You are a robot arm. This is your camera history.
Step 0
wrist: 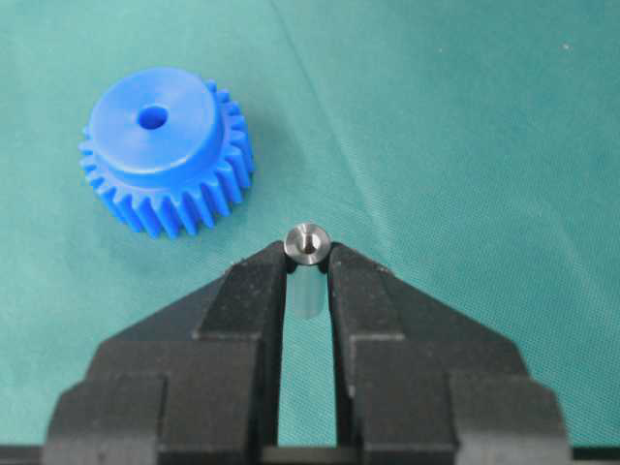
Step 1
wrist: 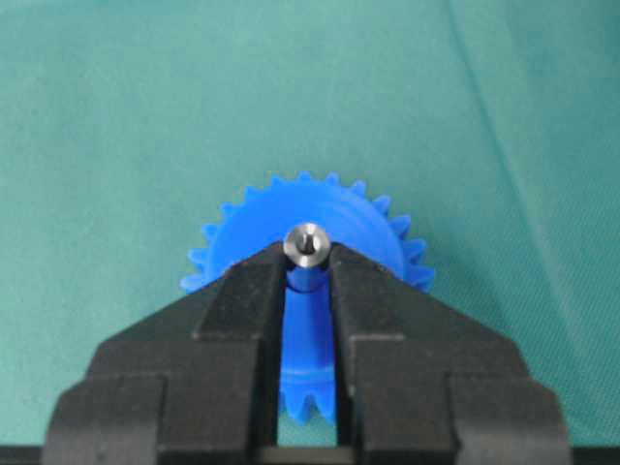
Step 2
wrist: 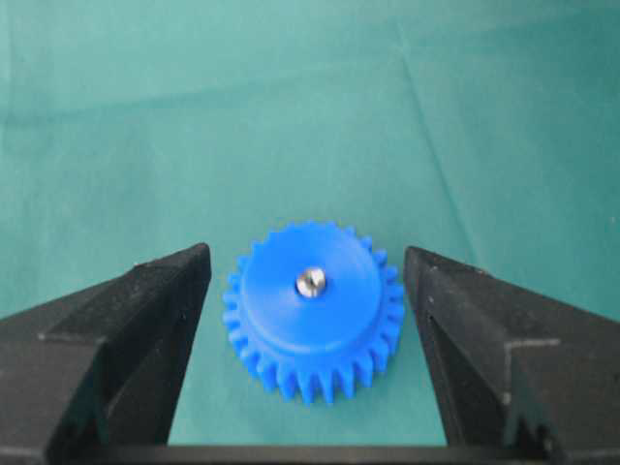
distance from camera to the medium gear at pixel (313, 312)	256mm
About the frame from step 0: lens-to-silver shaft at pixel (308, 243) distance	145mm
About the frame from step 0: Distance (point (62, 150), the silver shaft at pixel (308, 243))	236mm
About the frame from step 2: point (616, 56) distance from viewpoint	367mm
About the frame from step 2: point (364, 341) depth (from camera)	260mm
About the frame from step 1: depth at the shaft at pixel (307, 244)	146mm
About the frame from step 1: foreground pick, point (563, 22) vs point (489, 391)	point (489, 391)
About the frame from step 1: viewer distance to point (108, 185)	246mm
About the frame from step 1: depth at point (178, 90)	260mm
